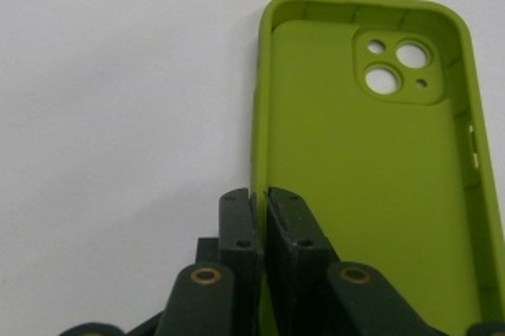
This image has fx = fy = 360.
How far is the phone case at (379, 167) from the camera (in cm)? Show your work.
Actual span ≈ 7.2 cm
Edges: (254, 188), (488, 149)
Span in pixels = √((488 − 254)² + (188 − 149)²) = 237 px
Distance from the camera = focal length × actual span ÷ span in pixels = 360 × 7.2 ÷ 237 = 10.9 cm
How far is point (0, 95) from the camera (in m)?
0.130
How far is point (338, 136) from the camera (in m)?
0.116
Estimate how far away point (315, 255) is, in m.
0.063
